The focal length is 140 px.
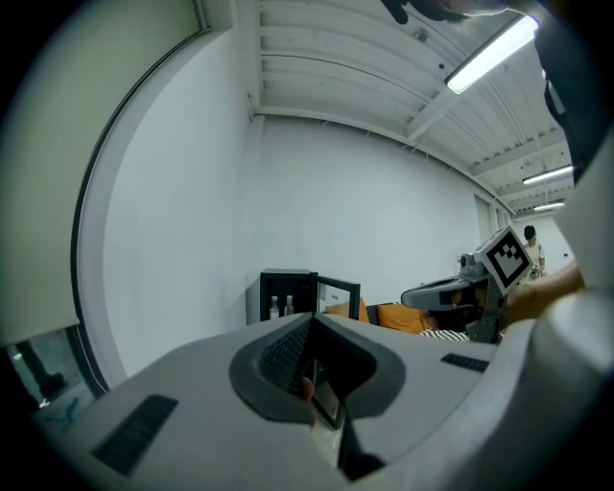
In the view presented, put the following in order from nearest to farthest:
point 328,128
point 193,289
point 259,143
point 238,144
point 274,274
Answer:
point 193,289 < point 274,274 < point 238,144 < point 259,143 < point 328,128

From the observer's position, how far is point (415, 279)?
151.0cm

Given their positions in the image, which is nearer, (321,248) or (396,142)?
(321,248)

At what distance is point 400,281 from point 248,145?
221.5cm

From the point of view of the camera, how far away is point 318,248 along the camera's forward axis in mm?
1356

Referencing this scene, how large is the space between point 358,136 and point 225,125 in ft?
4.993

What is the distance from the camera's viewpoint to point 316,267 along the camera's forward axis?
1335 millimetres

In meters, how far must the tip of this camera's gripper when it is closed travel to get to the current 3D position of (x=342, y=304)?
0.652

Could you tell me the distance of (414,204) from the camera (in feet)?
5.267

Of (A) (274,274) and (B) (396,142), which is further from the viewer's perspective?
(B) (396,142)

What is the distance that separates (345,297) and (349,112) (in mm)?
1953

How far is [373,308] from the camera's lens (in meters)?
1.349

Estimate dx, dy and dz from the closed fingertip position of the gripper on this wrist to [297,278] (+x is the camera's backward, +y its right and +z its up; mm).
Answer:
(-847, -90, -195)

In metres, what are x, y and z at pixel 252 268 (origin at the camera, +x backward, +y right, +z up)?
(-1.243, -0.514, -0.237)

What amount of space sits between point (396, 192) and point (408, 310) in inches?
53.35

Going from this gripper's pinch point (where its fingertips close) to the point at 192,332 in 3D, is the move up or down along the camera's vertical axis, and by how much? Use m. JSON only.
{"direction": "down", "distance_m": 0.432}

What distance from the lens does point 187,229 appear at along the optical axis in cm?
60.2

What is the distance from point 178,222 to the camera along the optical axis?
52.9 cm

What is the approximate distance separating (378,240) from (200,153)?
5.401 ft

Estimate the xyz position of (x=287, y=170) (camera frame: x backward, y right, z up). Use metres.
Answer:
(-1.378, -0.231, 0.726)

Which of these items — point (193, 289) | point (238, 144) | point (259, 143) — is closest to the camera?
point (193, 289)

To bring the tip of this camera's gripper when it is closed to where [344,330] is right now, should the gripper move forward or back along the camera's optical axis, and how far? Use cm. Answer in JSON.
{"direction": "back", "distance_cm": 3.6}

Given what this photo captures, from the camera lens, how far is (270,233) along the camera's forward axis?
129.5 cm

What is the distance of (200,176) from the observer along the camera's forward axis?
2.182 ft

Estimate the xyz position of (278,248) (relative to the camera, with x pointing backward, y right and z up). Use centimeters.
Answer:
(-129.7, -28.4, -6.5)

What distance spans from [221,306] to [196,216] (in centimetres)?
71.0
